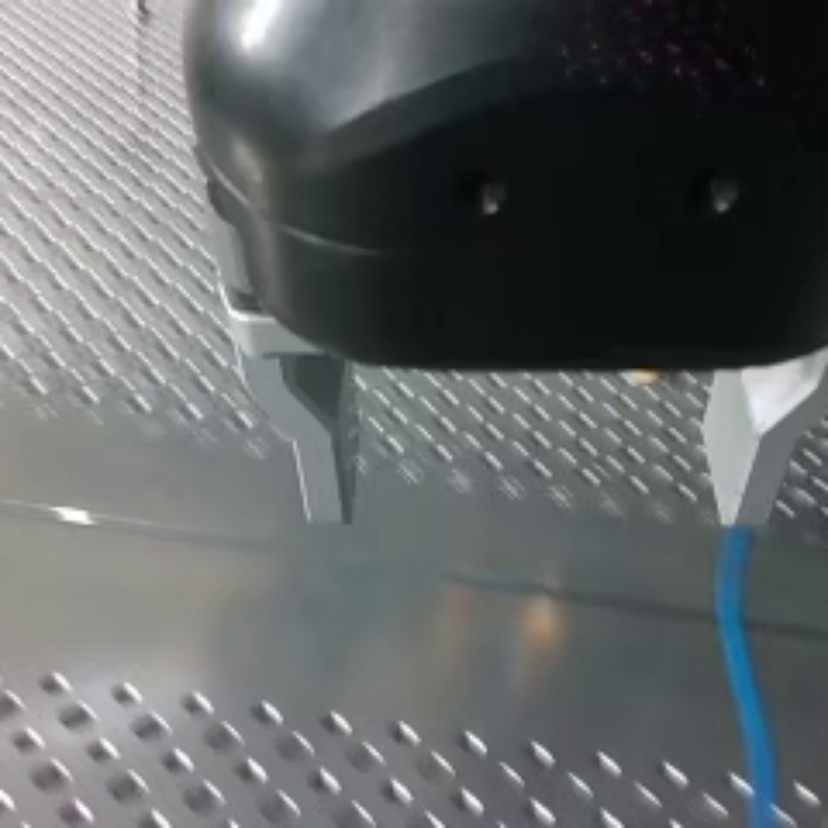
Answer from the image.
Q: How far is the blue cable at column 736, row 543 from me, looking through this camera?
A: Roughly 15.8 inches.
